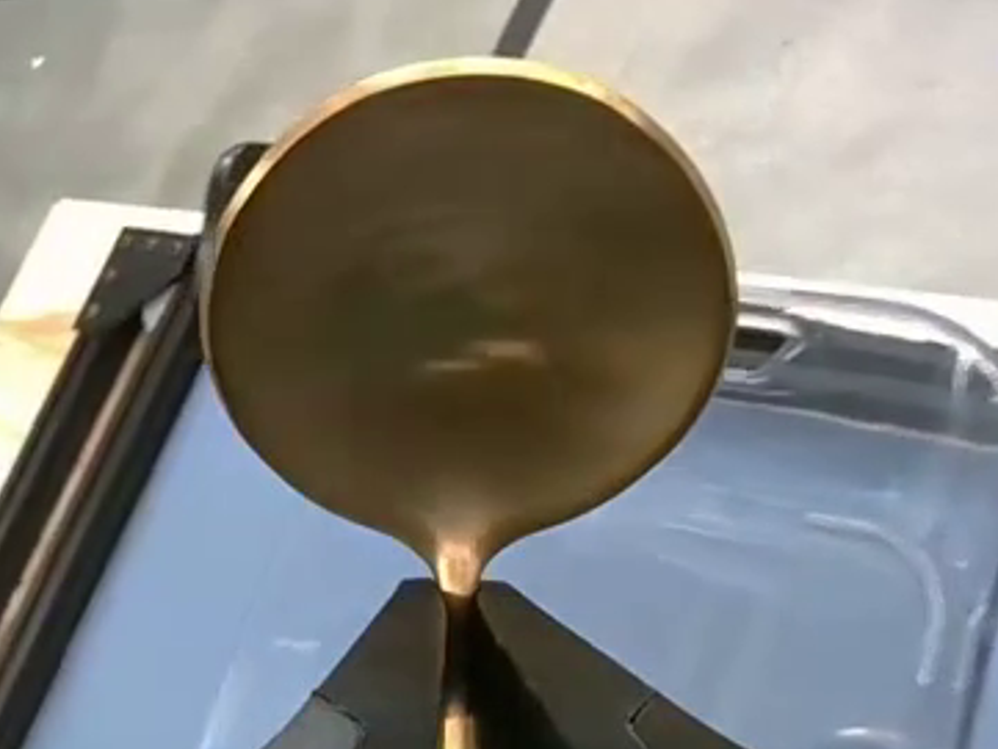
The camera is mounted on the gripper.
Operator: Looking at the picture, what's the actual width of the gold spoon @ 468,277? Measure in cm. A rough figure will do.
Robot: 6 centimetres.
